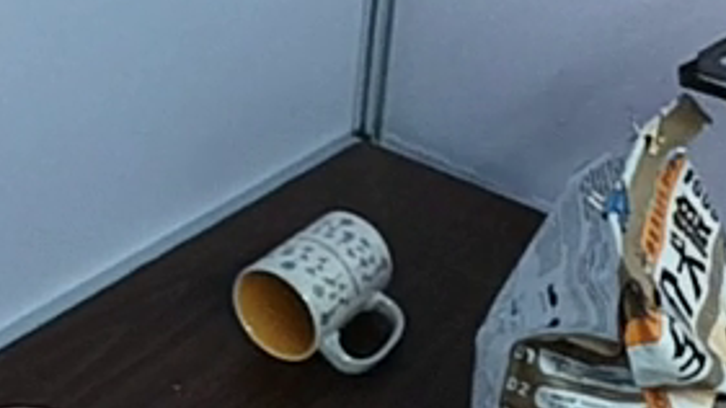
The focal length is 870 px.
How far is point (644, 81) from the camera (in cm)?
90.8
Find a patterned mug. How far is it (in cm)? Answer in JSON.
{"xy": [308, 287], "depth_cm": 67.7}
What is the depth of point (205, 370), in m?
0.697
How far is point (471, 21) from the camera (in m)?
1.007
